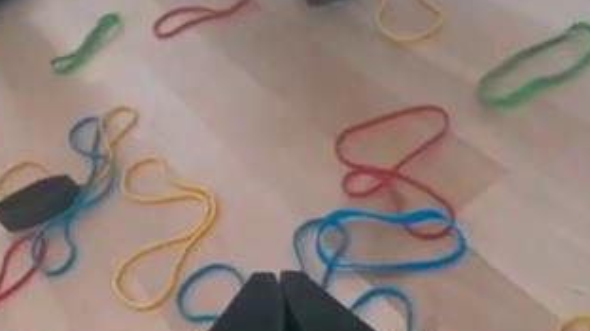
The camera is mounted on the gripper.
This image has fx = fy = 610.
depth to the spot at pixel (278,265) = 32.4 centimeters
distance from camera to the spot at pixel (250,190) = 36.5 centimeters
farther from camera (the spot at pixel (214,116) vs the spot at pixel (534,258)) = The spot at pixel (214,116)
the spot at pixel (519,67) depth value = 37.7 centimeters
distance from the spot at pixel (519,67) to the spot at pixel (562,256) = 12.9 centimeters
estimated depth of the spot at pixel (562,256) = 29.2 centimeters
